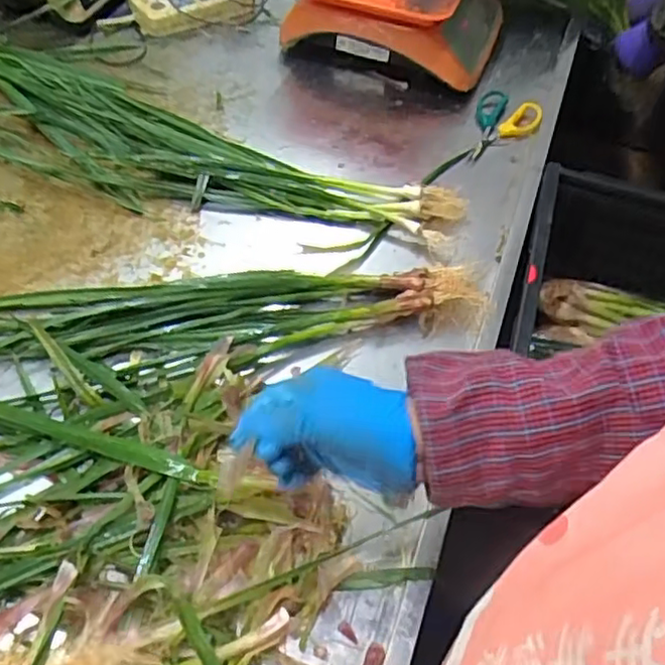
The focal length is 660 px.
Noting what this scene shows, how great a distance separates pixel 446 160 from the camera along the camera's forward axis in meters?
0.88

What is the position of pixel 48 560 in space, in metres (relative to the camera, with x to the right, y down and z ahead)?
(-0.213, 0.172, 0.491)

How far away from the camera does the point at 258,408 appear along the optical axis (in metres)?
0.44

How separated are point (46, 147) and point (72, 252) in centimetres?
17.0

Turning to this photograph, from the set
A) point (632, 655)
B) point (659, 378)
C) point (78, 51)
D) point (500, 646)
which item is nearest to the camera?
point (632, 655)

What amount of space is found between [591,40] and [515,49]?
19.9cm

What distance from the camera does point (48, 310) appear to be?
674mm

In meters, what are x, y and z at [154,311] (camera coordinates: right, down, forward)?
(-0.178, -0.021, 0.659)

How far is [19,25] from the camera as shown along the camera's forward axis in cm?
95.6

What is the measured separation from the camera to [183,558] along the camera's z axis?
0.51 metres

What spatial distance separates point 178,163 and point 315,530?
47.8 centimetres

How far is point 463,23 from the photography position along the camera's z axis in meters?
0.94

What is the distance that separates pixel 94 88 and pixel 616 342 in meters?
0.76

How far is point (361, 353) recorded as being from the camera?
0.67 m

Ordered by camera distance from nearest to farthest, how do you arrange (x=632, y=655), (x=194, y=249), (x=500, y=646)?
(x=632, y=655) < (x=500, y=646) < (x=194, y=249)

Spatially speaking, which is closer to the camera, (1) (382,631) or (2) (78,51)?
(1) (382,631)

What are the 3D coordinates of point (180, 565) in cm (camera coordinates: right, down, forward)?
(-11.6, 17.8, 50.1)

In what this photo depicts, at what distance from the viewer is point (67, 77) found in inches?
34.90

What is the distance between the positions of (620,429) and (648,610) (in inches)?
8.26

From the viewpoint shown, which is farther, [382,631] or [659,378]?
[382,631]

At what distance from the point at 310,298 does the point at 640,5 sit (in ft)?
2.85

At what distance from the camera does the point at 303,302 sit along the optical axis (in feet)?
2.33

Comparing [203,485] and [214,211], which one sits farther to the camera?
[214,211]
